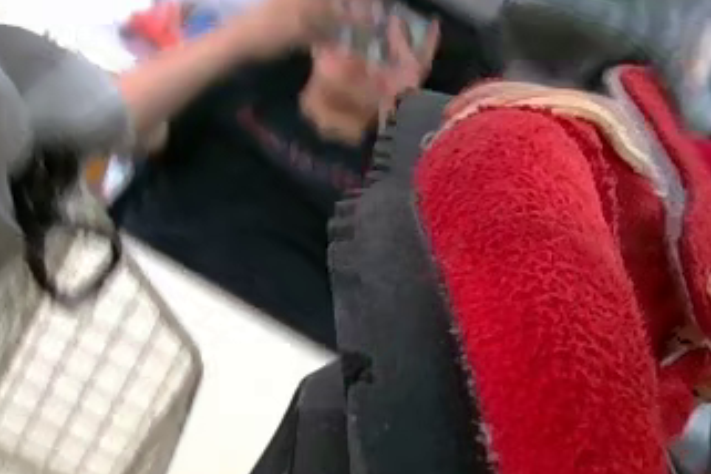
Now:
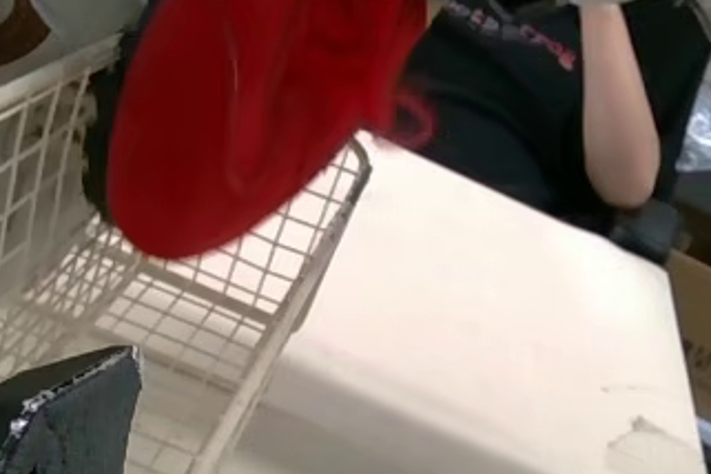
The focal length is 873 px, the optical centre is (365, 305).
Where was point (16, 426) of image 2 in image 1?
on the gripper
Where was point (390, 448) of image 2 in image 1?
out of view
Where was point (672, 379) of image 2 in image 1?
out of view
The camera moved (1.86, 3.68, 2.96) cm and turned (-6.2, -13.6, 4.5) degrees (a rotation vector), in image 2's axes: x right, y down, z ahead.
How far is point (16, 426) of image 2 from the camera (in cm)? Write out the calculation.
Same point in image 1: it moves with the camera, so can't triangulate
Depth ≈ 7.1 cm
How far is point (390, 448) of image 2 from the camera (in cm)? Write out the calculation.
Same point in image 1: out of view, so can't triangulate
Depth ≈ 35.5 cm
